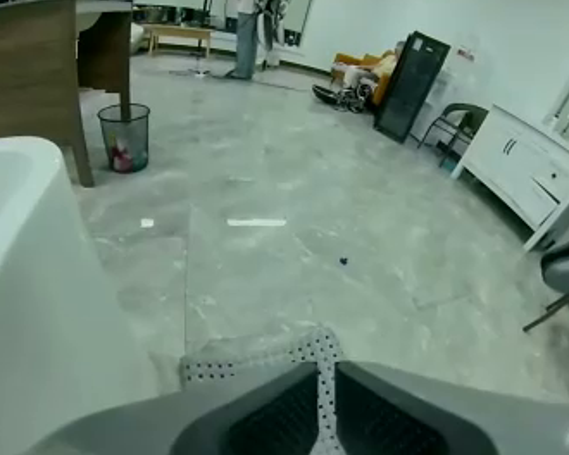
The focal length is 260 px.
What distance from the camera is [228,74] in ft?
9.673

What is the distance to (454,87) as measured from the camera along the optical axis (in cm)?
217.5

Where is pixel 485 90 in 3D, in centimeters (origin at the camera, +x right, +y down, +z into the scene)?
(200.3, -142.7, 199.8)

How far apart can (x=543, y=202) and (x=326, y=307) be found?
170.7 cm

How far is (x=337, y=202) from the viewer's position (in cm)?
129.8

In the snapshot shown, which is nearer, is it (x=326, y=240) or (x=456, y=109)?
(x=326, y=240)

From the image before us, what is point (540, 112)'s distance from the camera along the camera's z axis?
1.501 m

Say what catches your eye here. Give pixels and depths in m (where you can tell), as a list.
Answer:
- desk (37, 66)
- mat (252, 355): 0.664 m

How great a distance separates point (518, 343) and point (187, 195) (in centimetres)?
158.3

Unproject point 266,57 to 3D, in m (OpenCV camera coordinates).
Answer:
(-0.328, -2.582, 3.569)

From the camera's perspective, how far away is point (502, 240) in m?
1.398

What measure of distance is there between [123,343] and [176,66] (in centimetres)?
365.0

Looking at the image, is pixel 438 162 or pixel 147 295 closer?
pixel 147 295

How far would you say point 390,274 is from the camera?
98.1 centimetres

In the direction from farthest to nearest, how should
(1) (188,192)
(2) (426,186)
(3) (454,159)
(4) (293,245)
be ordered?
(3) (454,159)
(2) (426,186)
(1) (188,192)
(4) (293,245)

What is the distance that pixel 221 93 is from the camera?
2.346 meters

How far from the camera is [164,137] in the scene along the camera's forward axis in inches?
58.53

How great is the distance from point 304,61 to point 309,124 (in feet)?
10.522
